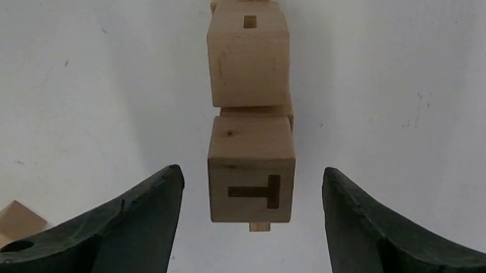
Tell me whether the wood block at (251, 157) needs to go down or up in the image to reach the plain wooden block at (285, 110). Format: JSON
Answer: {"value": "up"}
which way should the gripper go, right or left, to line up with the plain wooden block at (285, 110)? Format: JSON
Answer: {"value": "right"}
